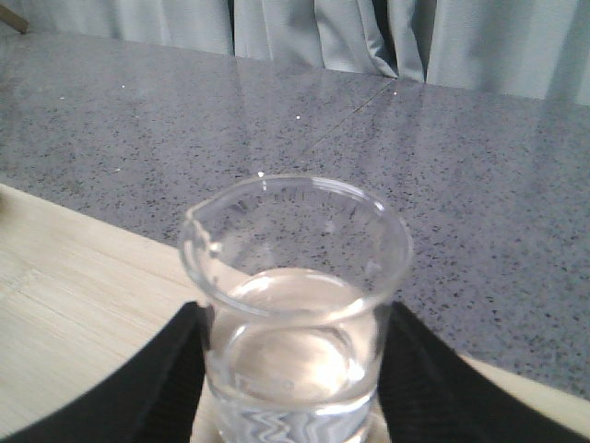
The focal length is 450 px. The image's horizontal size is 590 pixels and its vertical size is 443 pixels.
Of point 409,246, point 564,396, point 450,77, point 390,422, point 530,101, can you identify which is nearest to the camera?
point 390,422

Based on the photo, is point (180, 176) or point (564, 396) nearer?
point (564, 396)

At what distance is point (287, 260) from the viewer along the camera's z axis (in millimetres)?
214

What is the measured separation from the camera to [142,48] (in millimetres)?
575

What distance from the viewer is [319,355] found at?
0.405ft

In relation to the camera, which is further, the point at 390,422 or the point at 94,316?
the point at 94,316

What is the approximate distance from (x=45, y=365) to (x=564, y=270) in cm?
21.1

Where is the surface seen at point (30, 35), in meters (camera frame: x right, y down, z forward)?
(-0.381, -0.251, 0.649)

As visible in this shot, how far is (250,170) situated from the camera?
0.962 feet

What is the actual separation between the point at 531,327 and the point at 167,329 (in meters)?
0.145

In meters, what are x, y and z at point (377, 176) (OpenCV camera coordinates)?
(0.050, -0.022, 0.284)

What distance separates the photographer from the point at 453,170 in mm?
289

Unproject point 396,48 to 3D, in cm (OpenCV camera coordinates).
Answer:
(9.5, -15.6, 43.6)

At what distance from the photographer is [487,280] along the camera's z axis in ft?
0.660

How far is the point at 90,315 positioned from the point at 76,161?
17.7cm

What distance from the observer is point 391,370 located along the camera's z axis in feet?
0.344

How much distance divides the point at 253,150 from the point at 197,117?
0.082m

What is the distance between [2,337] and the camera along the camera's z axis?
15.3 cm

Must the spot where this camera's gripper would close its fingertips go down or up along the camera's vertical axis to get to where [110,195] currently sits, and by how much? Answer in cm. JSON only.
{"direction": "up", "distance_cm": 4.1}

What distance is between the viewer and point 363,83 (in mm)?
442

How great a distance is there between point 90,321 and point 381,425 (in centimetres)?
10.2

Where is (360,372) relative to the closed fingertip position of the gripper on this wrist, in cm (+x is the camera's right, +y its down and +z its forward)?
(1.7, 1.3, 1.1)

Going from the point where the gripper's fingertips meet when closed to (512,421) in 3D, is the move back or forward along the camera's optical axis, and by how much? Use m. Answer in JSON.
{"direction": "back", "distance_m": 0.051}

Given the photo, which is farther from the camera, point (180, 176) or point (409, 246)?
point (180, 176)

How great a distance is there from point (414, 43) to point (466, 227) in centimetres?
25.4

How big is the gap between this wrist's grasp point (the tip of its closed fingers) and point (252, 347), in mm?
15

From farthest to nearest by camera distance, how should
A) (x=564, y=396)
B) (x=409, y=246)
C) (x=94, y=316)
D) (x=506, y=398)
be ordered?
1. (x=409, y=246)
2. (x=94, y=316)
3. (x=564, y=396)
4. (x=506, y=398)
